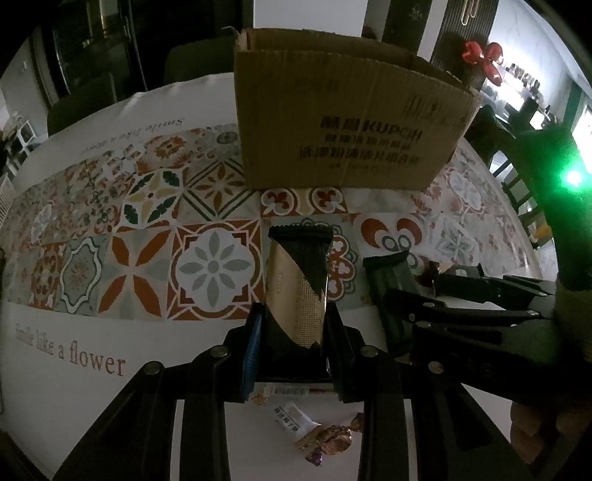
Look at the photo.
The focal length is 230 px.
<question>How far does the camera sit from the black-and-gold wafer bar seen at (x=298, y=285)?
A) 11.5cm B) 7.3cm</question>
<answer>A</answer>
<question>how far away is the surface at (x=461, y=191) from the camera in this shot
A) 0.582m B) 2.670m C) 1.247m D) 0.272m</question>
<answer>D</answer>
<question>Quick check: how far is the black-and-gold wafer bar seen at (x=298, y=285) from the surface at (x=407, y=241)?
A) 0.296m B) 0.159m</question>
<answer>B</answer>
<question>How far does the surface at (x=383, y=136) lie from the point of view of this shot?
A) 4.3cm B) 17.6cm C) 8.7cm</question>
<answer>B</answer>
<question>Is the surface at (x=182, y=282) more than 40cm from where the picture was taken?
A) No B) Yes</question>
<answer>A</answer>
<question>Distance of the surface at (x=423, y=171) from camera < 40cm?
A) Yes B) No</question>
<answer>A</answer>
